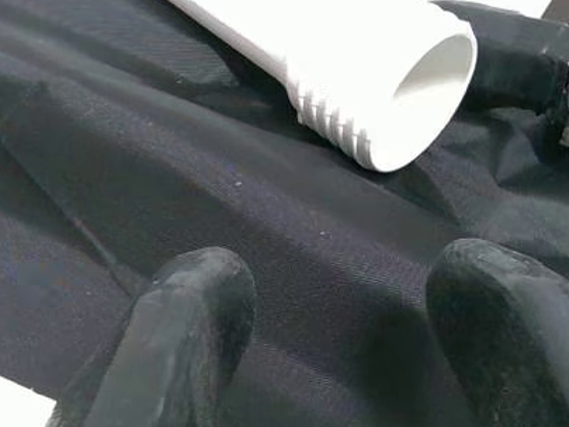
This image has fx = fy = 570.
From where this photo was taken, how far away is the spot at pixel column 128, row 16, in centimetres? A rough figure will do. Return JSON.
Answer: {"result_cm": 19}
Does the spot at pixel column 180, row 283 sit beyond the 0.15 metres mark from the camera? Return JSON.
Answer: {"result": false}
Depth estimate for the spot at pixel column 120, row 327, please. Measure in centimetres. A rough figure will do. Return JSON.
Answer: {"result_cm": 7}
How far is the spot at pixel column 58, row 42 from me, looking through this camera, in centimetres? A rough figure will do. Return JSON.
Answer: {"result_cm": 18}
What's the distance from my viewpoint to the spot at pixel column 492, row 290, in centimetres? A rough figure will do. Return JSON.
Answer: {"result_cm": 8}
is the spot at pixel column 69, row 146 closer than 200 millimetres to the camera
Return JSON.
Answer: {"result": true}
